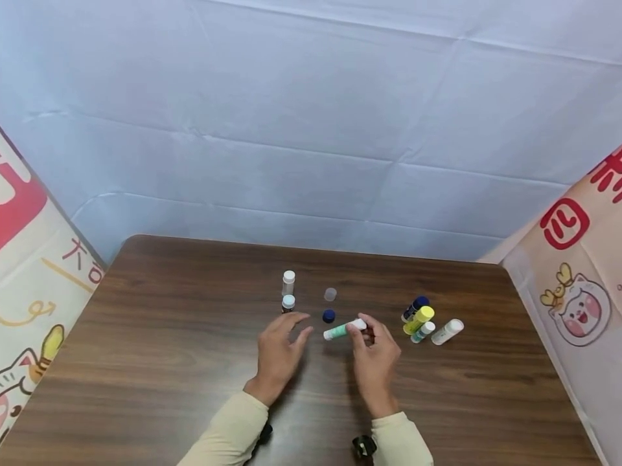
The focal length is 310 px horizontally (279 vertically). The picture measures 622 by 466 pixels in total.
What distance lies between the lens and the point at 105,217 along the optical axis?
691mm

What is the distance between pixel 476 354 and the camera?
671mm

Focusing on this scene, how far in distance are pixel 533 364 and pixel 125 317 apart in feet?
2.884

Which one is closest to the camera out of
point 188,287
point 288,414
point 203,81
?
point 203,81

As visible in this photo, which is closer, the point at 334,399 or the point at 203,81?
the point at 203,81

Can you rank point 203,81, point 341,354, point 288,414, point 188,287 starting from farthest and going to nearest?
point 188,287 → point 341,354 → point 288,414 → point 203,81

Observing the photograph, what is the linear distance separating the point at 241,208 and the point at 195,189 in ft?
0.343

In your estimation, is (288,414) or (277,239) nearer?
(288,414)

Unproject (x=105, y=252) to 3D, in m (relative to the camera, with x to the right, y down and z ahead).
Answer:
(-0.493, 0.051, 0.734)

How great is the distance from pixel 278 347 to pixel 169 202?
44.7cm

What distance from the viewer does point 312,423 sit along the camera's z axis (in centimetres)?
55.2

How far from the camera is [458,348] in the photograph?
0.677 metres

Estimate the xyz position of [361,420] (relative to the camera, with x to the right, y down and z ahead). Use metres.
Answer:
(0.090, 0.374, 0.557)

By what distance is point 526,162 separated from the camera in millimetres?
550

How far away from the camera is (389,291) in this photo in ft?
2.482

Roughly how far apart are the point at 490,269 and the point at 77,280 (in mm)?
988

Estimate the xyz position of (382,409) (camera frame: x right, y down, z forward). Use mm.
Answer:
(100, 274, 435)

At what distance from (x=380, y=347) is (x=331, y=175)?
34.0 centimetres

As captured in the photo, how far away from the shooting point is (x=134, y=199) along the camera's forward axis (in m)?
0.694

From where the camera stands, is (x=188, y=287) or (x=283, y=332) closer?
(x=283, y=332)

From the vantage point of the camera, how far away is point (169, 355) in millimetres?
611

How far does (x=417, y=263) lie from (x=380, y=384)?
1.481ft

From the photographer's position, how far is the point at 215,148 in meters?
0.551
